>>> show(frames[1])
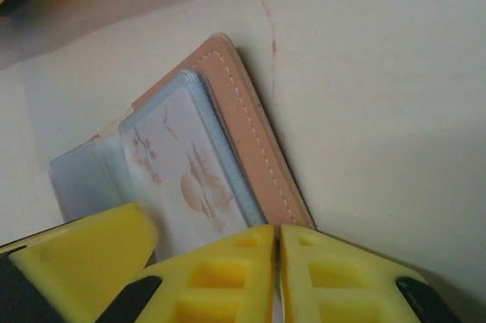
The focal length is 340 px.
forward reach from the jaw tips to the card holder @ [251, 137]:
1.1 centimetres
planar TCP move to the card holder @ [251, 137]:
0.8 centimetres left / 2.7 centimetres up
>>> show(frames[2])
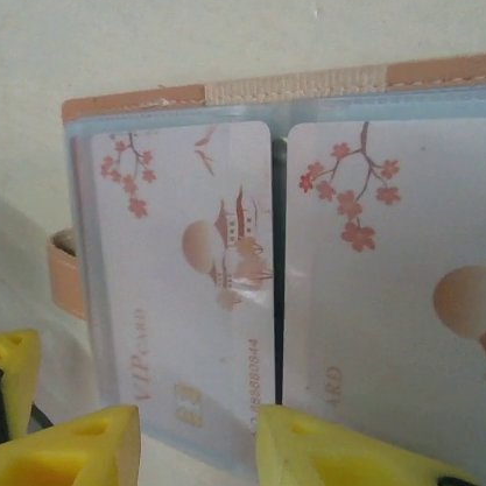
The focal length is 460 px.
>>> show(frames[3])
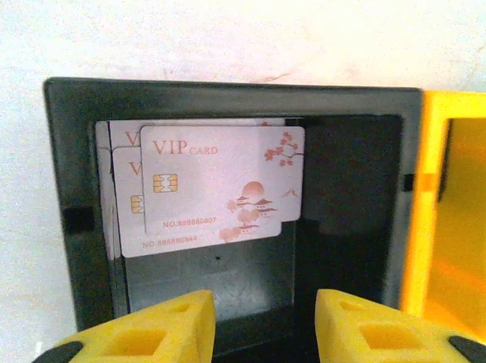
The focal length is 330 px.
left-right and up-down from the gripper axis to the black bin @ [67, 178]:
4.9 centimetres left / 3.9 centimetres up
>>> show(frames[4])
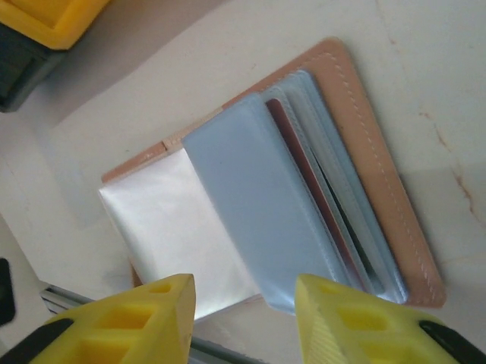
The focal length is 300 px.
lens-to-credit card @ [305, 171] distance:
10.6 centimetres
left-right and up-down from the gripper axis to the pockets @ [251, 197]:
0.2 centimetres right / 1.5 centimetres up
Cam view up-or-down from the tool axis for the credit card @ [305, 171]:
up
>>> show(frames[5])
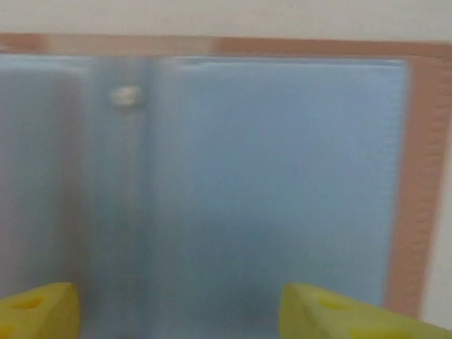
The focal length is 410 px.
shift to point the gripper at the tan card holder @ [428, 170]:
6.4 centimetres right / 2.3 centimetres up
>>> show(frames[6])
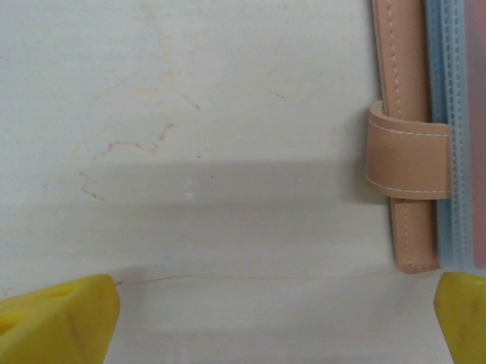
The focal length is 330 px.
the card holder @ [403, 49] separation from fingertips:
7.4 centimetres
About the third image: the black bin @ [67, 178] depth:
8.0 centimetres
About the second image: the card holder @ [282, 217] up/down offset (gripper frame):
3.6 centimetres up
